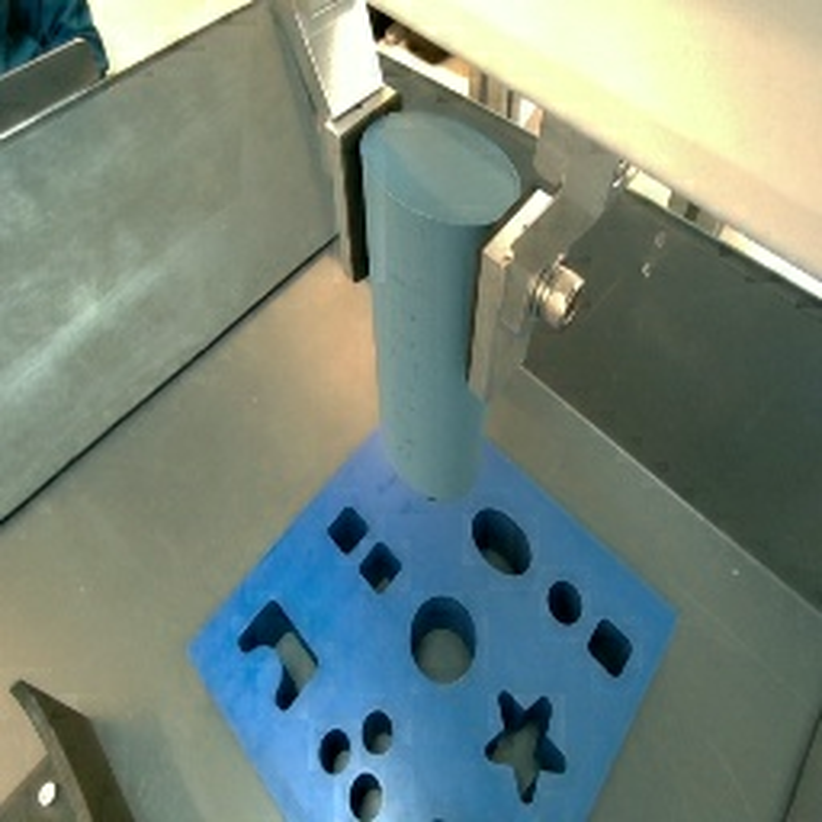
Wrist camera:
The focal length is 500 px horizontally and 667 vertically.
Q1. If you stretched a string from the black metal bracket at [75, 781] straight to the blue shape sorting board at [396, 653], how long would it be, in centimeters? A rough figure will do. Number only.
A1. 19

